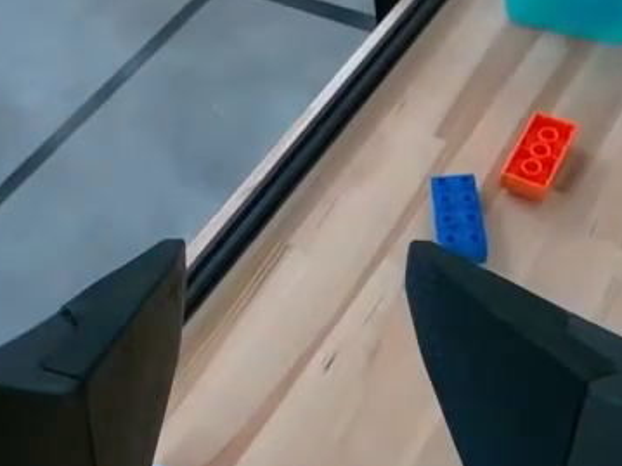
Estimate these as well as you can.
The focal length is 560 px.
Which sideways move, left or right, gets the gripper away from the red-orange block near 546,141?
Left.
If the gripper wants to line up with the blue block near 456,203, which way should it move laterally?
Right.
